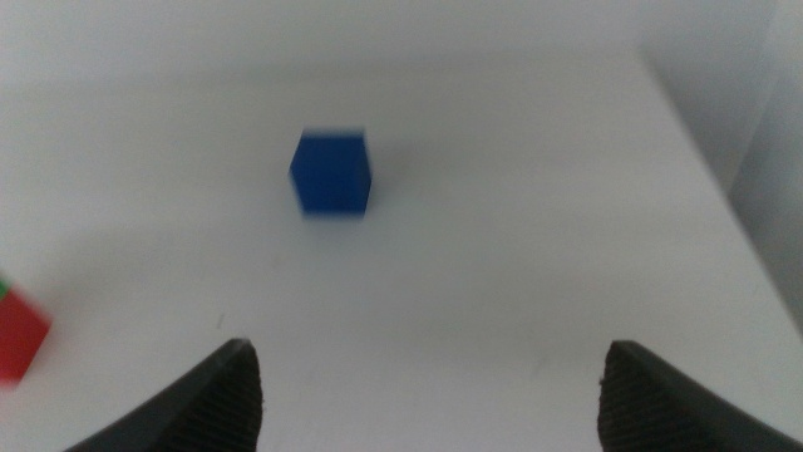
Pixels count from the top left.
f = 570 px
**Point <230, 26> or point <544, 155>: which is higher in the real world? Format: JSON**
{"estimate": "point <230, 26>"}

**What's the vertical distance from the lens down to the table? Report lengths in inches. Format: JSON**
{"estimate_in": 12.7}

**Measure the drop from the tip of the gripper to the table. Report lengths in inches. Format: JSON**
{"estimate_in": 8.3}

